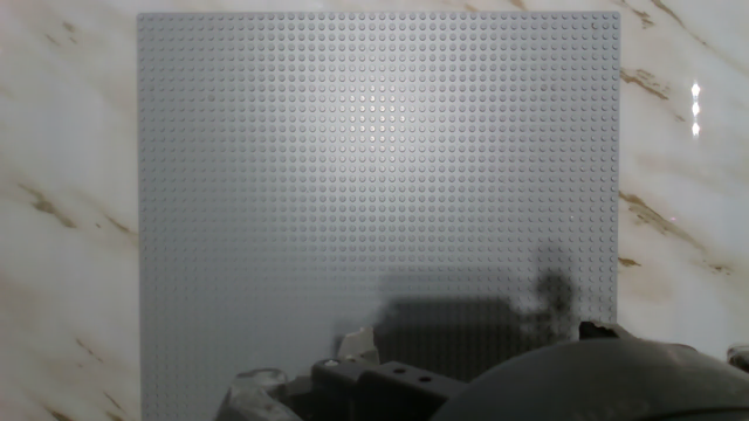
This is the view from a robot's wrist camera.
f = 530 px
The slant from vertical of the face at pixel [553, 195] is 89°.
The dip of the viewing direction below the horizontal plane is 89°.
